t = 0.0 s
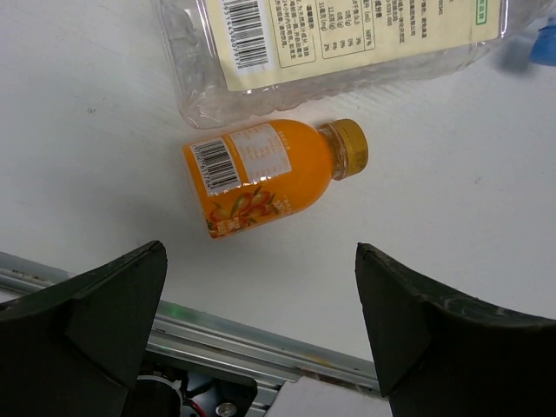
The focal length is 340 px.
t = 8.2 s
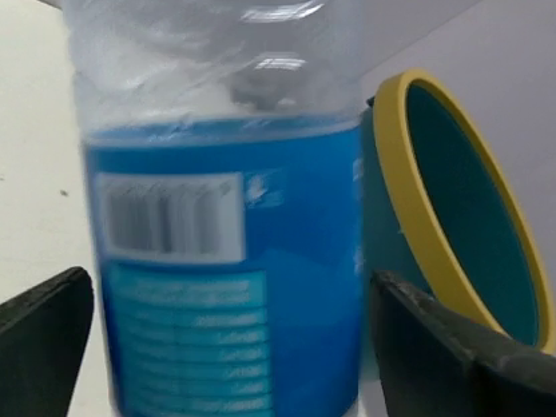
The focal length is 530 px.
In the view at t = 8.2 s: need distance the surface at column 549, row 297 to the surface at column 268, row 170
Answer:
Roughly 44.8cm.
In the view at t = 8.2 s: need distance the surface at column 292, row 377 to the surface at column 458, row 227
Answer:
Roughly 46.7cm.
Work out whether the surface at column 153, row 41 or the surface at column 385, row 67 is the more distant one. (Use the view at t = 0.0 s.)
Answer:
The surface at column 153, row 41.
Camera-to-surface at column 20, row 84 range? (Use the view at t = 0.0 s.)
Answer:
Roughly 22.4cm.
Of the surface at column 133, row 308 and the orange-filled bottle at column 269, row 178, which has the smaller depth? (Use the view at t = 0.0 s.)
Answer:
The surface at column 133, row 308.
